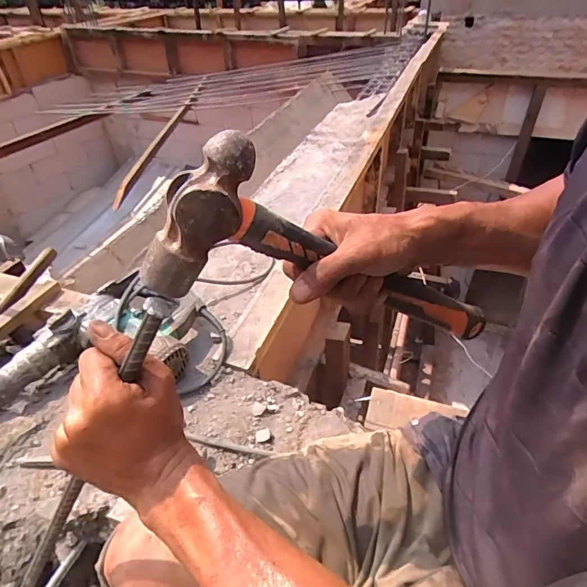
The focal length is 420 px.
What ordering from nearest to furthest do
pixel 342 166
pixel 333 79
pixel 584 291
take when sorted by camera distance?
pixel 584 291 → pixel 342 166 → pixel 333 79

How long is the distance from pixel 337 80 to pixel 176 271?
249.6 centimetres

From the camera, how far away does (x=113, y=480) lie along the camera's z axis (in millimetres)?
302

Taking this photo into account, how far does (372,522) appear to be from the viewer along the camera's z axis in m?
0.410

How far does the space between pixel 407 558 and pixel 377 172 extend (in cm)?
144.4

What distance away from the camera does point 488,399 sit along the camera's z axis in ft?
1.166

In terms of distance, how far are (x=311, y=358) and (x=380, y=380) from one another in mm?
201

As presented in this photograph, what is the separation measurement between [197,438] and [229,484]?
201mm

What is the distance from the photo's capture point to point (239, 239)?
29.7cm

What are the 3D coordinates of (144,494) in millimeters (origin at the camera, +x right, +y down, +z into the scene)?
(-107, 144, 304)

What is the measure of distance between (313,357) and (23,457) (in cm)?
73.4

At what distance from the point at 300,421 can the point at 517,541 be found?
39.0 centimetres

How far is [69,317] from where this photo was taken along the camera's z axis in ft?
2.345

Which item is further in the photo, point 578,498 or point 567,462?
point 567,462

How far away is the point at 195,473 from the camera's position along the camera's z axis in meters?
0.304

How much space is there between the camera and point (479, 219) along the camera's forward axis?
384mm

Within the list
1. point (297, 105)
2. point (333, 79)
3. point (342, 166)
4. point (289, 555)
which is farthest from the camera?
point (333, 79)

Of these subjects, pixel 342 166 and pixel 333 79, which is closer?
pixel 342 166

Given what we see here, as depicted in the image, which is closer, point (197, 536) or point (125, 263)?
point (197, 536)

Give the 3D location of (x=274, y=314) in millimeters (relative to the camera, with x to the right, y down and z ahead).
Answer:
(-36, 40, 803)

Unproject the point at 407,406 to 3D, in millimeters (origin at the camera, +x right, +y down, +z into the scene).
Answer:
(187, 184, 694)

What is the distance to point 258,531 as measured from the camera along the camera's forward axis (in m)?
0.284

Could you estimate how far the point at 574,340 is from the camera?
24.7cm
